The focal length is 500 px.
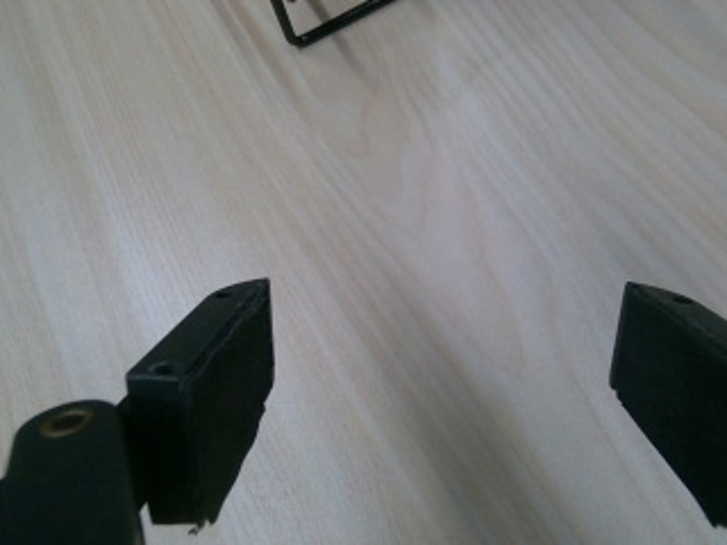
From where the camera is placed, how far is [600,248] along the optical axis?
0.161 metres

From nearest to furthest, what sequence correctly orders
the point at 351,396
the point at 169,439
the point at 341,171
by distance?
the point at 169,439
the point at 351,396
the point at 341,171

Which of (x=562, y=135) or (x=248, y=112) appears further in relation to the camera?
(x=248, y=112)

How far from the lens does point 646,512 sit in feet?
0.443

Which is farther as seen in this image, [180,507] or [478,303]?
[478,303]

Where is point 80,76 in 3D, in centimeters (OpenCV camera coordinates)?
(-12.0, -8.4, 21.6)

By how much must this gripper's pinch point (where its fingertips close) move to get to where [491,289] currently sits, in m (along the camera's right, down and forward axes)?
(0.027, -0.001, 0.050)

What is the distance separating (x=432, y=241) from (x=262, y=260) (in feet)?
0.198

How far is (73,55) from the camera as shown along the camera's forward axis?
221 millimetres

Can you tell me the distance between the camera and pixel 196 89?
20.5 cm

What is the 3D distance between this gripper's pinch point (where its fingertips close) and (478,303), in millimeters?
54

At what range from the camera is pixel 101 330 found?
178 mm

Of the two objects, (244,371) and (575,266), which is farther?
(575,266)

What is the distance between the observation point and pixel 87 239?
0.625 feet

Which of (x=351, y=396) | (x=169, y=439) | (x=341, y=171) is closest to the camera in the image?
(x=169, y=439)

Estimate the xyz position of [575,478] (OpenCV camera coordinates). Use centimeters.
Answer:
(6.3, 6.0, 14.1)

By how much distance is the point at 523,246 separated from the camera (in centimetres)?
16.5

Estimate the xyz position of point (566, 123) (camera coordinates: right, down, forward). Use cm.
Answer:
(7.5, -5.5, 17.8)

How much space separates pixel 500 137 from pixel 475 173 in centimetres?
1.8

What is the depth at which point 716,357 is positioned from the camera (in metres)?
0.068

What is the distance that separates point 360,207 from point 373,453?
83 mm

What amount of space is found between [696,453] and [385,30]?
18.6 cm

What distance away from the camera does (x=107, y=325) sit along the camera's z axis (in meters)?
0.178

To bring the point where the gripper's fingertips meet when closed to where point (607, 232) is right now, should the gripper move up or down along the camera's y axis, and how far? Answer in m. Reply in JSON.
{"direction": "up", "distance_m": 0.020}

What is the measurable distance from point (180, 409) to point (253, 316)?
0.024 metres

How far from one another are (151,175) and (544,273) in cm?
15.0

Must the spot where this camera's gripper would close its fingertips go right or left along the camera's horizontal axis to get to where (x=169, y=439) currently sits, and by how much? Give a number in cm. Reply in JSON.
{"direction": "left", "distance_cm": 4.2}
